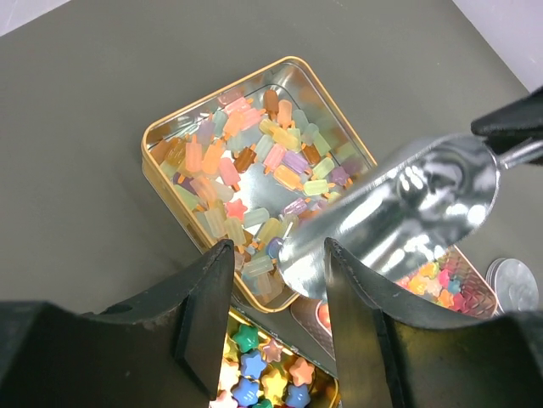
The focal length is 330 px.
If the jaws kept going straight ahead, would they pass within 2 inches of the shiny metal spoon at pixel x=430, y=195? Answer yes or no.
no
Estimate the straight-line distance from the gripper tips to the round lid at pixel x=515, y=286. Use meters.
The round lid at pixel x=515, y=286 is 0.434 meters away.
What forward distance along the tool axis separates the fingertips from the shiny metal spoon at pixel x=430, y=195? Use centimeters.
Still 3.1 centimeters.
